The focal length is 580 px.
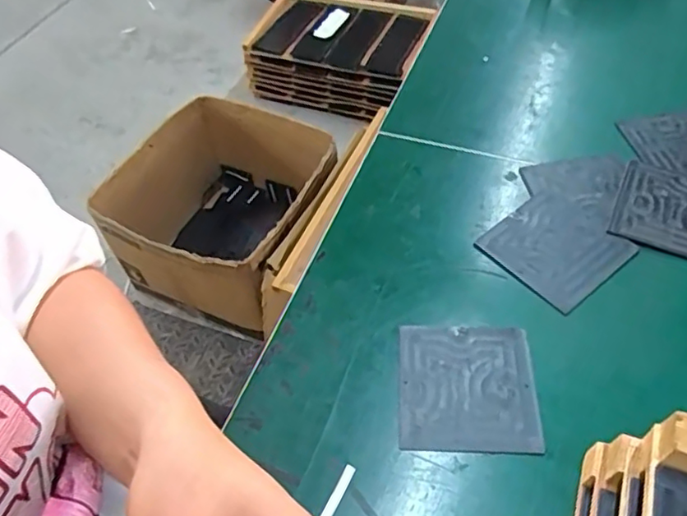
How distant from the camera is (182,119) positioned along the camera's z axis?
3.942 ft

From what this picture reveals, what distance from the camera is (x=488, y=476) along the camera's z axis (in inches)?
12.40

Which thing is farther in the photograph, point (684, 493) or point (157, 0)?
point (157, 0)

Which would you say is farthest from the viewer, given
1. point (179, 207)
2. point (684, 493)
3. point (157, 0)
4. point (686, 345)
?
point (157, 0)

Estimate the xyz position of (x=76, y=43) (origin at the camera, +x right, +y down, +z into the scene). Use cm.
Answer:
(-91.9, -73.8, 198.6)

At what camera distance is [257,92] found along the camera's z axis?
165.0cm

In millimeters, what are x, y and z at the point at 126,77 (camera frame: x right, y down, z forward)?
(-673, -558, 1789)

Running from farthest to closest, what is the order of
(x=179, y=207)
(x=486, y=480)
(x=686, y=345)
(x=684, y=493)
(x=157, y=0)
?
(x=157, y=0), (x=179, y=207), (x=686, y=345), (x=486, y=480), (x=684, y=493)

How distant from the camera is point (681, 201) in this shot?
420mm

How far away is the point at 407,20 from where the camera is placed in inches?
60.42

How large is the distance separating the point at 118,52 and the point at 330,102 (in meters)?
0.800

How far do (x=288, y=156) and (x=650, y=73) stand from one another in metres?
0.822

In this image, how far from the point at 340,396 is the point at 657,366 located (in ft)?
0.622

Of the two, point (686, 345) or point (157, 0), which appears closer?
point (686, 345)

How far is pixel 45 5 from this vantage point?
2164 millimetres

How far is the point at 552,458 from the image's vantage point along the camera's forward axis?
0.318 m

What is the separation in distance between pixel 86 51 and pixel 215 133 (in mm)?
944

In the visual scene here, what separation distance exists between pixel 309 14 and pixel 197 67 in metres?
0.374

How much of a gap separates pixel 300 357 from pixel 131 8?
2048 millimetres

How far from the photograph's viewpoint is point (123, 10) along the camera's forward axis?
204.0 centimetres

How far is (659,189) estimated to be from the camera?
0.426 m

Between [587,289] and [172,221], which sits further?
[172,221]

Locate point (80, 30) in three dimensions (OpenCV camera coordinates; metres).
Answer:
(-0.919, -0.793, 2.017)
